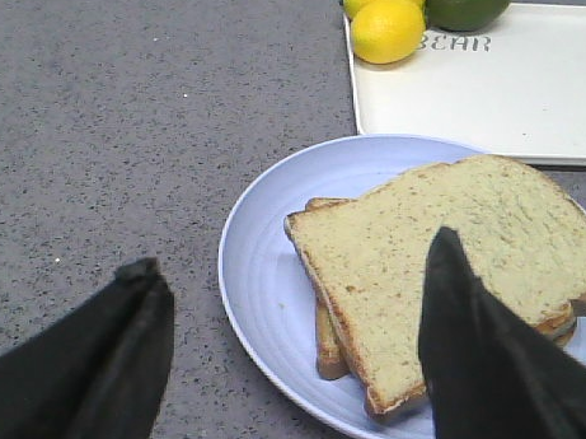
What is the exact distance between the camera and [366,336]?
295mm

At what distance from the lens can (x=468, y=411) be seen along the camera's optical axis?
0.320 ft

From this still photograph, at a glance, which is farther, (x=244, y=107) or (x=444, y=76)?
(x=444, y=76)

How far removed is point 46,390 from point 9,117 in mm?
458

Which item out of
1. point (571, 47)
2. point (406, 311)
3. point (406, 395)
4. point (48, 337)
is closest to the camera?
point (48, 337)

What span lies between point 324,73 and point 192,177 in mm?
177

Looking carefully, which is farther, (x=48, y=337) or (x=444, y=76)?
(x=444, y=76)

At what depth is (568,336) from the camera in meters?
0.327

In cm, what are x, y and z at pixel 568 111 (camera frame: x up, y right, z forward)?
(8.9, 22.7, 50.4)

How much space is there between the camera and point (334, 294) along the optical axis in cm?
30.9

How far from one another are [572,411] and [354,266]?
0.244 m

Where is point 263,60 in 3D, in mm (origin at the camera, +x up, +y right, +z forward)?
(144, -27, 557)

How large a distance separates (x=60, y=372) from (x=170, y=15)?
59.0 cm

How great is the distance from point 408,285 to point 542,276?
6.4cm

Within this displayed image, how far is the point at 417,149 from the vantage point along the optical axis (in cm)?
42.2

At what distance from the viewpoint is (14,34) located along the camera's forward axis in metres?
0.577

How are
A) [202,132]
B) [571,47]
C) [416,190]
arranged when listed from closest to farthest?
[416,190] → [202,132] → [571,47]

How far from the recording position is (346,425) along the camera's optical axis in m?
0.276

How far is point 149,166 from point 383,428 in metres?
0.244

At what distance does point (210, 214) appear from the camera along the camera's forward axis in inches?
16.07

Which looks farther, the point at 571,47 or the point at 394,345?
the point at 571,47

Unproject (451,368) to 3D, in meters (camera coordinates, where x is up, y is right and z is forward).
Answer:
(-0.024, 0.026, 0.105)

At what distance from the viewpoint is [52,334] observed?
8.6cm
